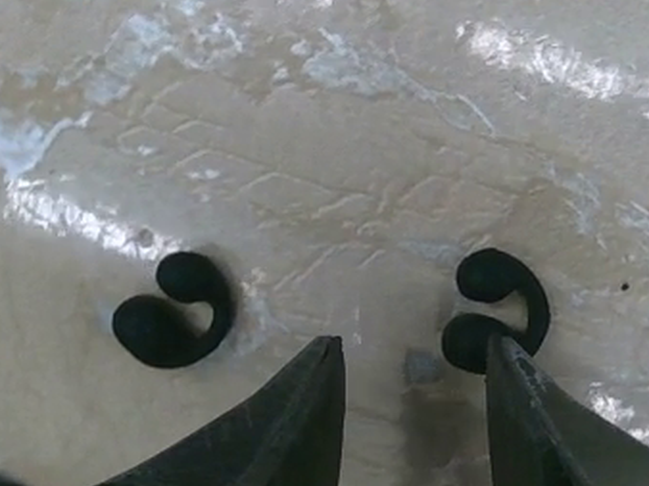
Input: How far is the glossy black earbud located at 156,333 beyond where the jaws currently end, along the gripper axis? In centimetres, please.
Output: 1.3 cm
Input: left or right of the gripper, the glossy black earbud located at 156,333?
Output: left
